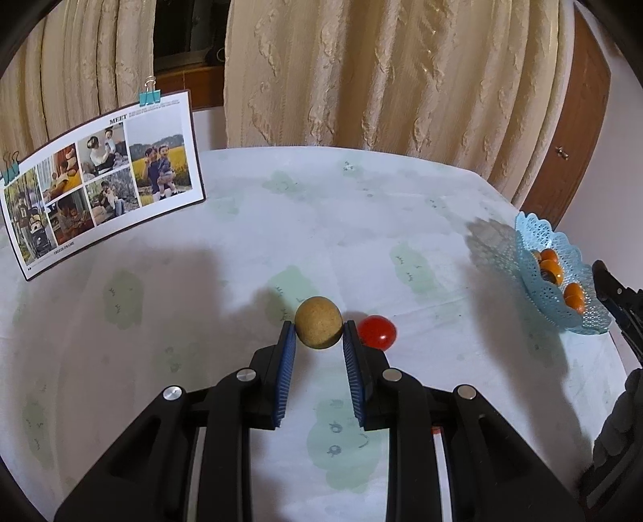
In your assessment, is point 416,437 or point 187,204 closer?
point 416,437

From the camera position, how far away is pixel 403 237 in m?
0.271

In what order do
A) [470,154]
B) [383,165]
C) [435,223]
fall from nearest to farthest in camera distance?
[435,223] → [383,165] → [470,154]

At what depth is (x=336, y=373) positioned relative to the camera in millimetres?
157

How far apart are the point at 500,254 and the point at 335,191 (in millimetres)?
250

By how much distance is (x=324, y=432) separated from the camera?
127 mm

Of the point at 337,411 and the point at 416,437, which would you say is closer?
the point at 416,437

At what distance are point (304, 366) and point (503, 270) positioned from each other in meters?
0.275

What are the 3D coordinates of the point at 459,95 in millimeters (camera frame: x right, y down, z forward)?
(449, -545, 556)

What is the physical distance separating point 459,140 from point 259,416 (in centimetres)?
88.9

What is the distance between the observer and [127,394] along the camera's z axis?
0.117m

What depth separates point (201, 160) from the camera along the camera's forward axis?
319mm

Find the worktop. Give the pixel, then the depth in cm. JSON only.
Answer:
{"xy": [281, 225], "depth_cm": 25.9}

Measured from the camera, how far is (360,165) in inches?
15.10

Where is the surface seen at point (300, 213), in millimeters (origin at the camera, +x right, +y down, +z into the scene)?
(-21, -60, 277)

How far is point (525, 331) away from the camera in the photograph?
19.0 cm

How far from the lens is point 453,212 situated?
334mm

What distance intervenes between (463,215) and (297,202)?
252 mm
